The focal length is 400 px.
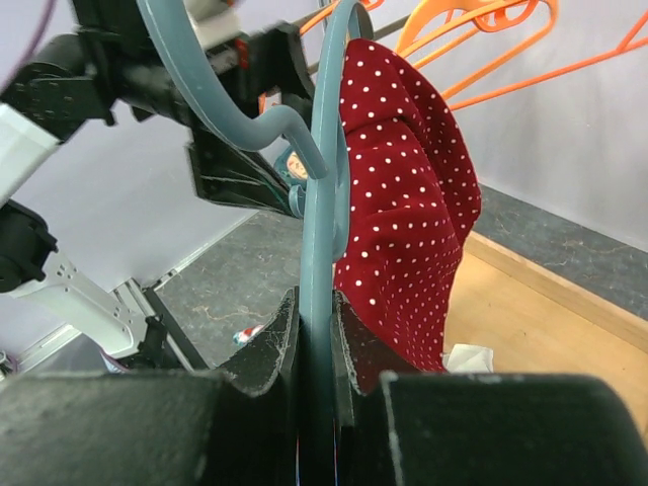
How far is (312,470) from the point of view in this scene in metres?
0.100

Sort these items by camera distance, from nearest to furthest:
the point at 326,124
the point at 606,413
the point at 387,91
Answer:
the point at 606,413 → the point at 326,124 → the point at 387,91

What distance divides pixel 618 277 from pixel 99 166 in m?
0.989

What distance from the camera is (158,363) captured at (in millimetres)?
643

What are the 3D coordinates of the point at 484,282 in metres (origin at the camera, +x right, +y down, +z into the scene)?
(0.298, 0.072, 0.725)

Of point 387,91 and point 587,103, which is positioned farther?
point 587,103

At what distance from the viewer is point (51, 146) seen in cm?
37.1

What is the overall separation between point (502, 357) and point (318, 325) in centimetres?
61.0

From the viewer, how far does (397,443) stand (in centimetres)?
3.1

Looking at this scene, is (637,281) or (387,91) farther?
(637,281)

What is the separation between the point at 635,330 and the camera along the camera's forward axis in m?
0.580

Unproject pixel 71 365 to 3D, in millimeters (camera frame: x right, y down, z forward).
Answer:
(-523, 252, 816)

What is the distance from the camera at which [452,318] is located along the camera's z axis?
0.692m

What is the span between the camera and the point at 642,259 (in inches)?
27.38

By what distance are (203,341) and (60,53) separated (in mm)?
578

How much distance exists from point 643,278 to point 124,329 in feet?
2.804

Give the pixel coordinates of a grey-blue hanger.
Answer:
(322, 182)

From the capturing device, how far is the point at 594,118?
657 mm
